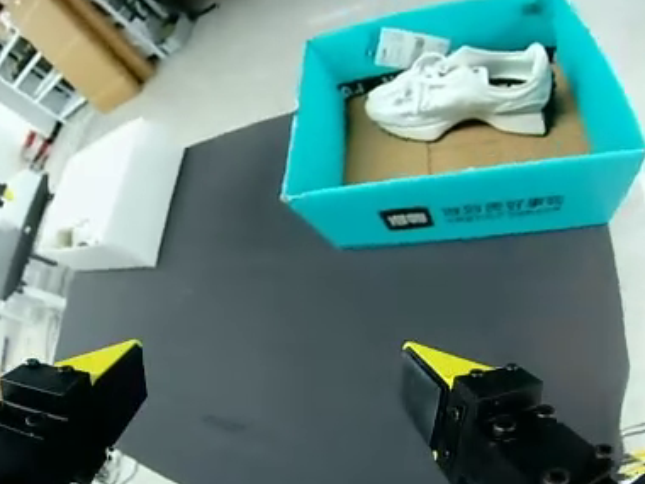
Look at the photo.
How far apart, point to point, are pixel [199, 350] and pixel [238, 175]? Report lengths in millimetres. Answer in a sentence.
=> They're about 338 mm apart.
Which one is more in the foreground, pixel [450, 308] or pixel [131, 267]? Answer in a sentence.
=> Pixel [450, 308] is closest.
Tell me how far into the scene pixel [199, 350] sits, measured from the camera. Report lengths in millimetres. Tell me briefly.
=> Close to 560 mm.
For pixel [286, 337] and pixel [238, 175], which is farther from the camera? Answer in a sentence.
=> The more distant is pixel [238, 175].
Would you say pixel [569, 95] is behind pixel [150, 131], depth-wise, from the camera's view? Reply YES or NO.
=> NO.
